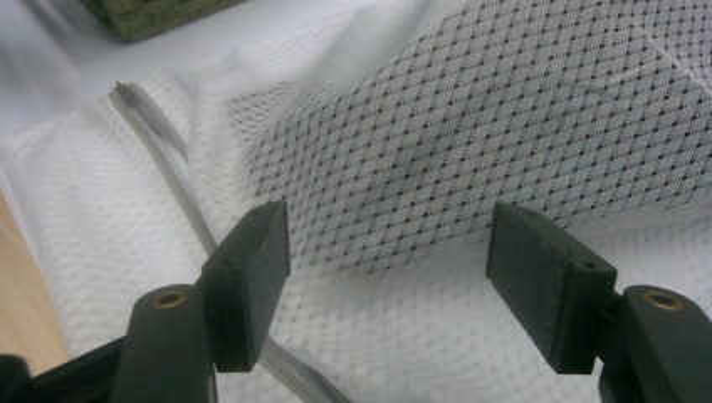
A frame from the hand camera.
How far from the camera would you say the point at <402, 151> is in centimeters?
=> 13.6
Which is nearer to us in this shot, the point at <469, 165> or the point at <151, 83>?
=> point at <469, 165>
how far is it the point at <151, 83> to the point at <197, 239>
[centimeters]
=> 12.8
Farther one, the point at <197, 239> or the point at <348, 120>?
=> point at <197, 239>
Who is nearer to the camera, the point at <183, 29> or the point at <425, 94>?
=> point at <425, 94>
How far is it from the point at <469, 165> over to the point at <402, 151> in centimeters?
=> 2.5
